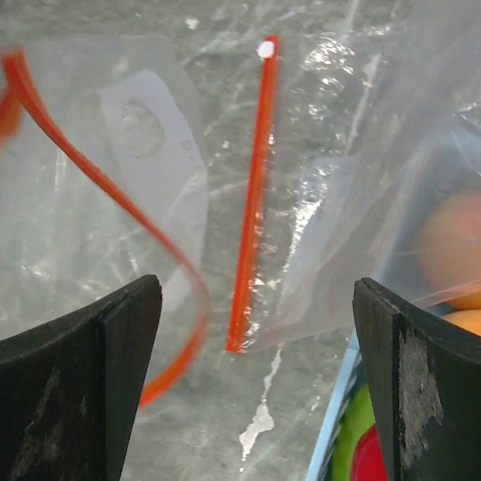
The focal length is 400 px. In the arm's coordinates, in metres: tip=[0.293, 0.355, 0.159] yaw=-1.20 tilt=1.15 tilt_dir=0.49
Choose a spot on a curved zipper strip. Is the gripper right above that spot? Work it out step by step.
Curved zipper strip: pixel (93, 170)
Where the gripper would land: (317, 309)
Error right in the image ~ -0.200 m
Error up in the image ~ 0.127 m
Image right, in the arm's axes = (cos(yaw), sin(yaw)) = (cos(-1.20), sin(-1.20)) = (0.362, -0.932)
Image up, in the arm's axes = (-sin(yaw), cos(yaw)) = (0.932, 0.362)
Move = error right * image right + error up * image up = -0.200 * (0.362, -0.932) + 0.127 * (0.932, 0.362) = (0.046, 0.232) m
Goal = tip + move = (0.293, 0.355) + (0.046, 0.232) = (0.339, 0.587) m
Length of the move = sqrt(0.046**2 + 0.232**2) = 0.237 m
Lined up (within 0.02 m)? 0.237 >= 0.02, so no
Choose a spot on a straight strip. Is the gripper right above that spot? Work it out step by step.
Straight strip: pixel (253, 190)
Where the gripper would land: (317, 309)
Error right in the image ~ -0.049 m
Error up in the image ~ 0.095 m
Image right, in the arm's axes = (cos(yaw), sin(yaw)) = (cos(-1.20), sin(-1.20)) = (0.362, -0.932)
Image up, in the arm's axes = (-sin(yaw), cos(yaw)) = (0.932, 0.362)
Move = error right * image right + error up * image up = -0.049 * (0.362, -0.932) + 0.095 * (0.932, 0.362) = (0.071, 0.080) m
Goal = tip + move = (0.293, 0.355) + (0.071, 0.080) = (0.364, 0.435) m
Length of the move = sqrt(0.071**2 + 0.080**2) = 0.107 m
Lined up (within 0.02 m)? 0.107 >= 0.02, so no
